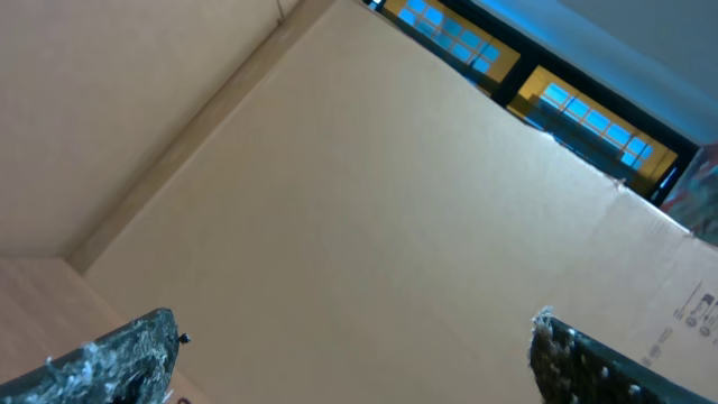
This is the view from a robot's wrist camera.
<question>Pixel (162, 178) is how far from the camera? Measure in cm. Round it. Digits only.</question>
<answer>73</answer>
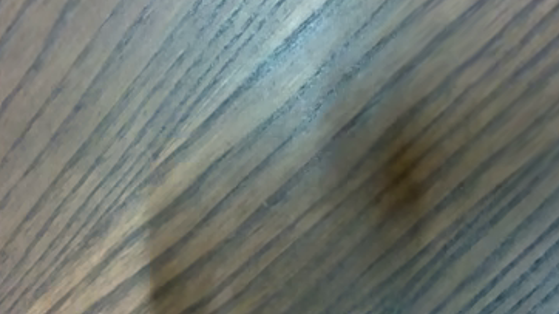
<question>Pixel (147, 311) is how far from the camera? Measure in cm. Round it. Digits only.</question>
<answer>15</answer>
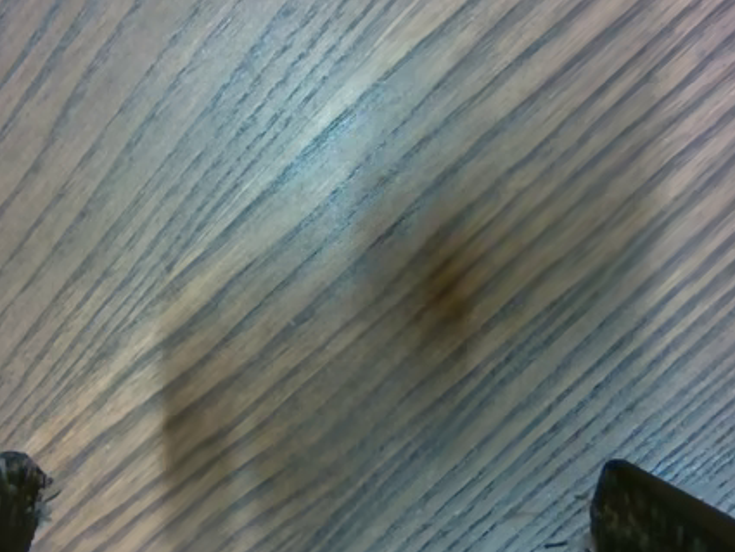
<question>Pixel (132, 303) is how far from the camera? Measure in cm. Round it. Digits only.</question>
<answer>14</answer>
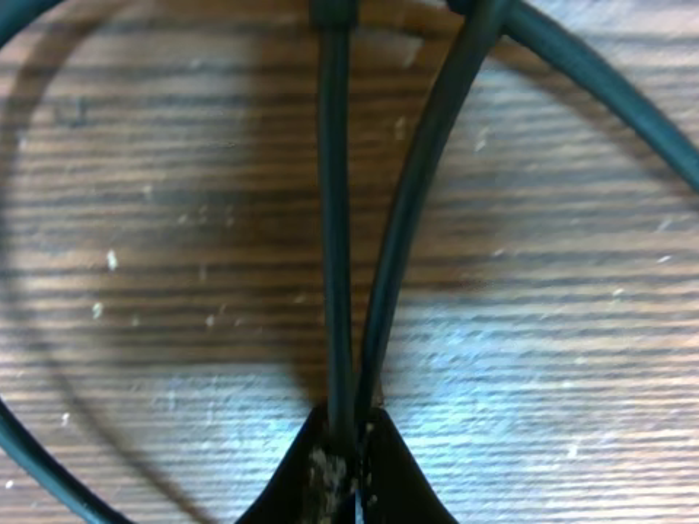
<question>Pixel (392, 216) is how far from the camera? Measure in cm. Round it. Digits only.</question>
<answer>8</answer>
